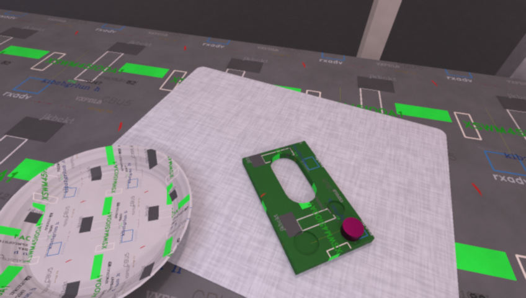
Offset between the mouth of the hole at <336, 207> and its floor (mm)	4
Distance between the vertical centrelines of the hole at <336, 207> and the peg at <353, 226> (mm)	36
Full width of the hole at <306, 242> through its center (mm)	31
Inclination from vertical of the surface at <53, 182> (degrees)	43
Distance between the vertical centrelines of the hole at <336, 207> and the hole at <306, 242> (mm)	66
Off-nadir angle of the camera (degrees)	43
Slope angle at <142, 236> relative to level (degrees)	0
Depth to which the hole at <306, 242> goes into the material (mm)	3
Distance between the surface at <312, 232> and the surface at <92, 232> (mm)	270
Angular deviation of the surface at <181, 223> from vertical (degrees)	43
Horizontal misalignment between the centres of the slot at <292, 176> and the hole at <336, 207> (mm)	74
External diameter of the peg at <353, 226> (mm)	26
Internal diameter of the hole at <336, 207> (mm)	23
